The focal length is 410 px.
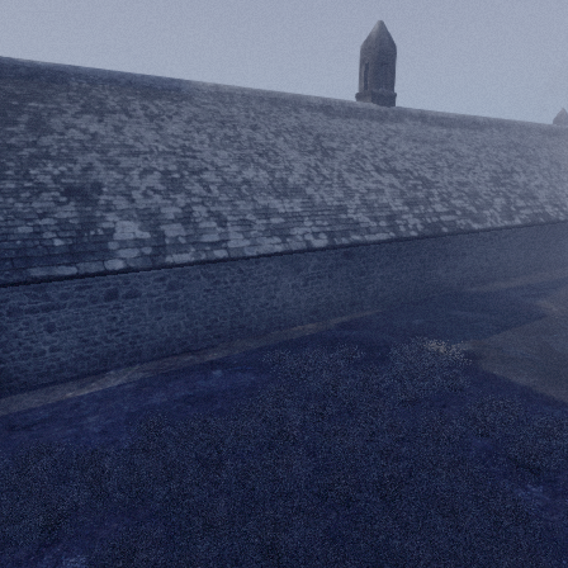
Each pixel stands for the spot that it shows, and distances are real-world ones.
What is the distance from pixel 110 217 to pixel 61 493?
7844 millimetres

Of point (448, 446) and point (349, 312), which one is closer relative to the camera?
point (448, 446)

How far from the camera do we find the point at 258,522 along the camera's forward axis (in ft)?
19.1

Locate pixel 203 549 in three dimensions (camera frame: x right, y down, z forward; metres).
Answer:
(-1.09, 3.62, 5.39)

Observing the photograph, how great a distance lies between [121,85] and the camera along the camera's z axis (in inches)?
626

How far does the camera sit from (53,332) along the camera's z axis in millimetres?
10936

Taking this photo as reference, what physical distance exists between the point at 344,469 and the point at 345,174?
1350 cm

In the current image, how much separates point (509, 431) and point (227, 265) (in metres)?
8.91

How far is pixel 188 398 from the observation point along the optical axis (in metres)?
10.0

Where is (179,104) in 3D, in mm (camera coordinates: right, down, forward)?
(-4052, -6990, 16507)

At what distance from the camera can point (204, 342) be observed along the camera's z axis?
43.2ft

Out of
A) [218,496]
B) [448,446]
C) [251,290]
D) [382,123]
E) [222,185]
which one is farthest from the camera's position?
[382,123]

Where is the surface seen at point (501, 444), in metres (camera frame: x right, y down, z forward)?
(4.43, 3.26, 7.88)

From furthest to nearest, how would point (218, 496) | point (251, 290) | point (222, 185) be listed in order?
point (222, 185) > point (251, 290) > point (218, 496)

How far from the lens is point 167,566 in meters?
5.43

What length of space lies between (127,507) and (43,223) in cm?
809

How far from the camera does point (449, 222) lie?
60.1ft

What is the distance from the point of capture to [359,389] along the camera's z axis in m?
9.67

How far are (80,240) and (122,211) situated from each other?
5.28 ft

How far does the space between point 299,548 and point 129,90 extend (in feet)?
53.4

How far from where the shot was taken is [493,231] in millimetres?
19808

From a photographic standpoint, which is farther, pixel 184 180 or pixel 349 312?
pixel 349 312

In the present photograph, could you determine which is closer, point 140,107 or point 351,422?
point 351,422
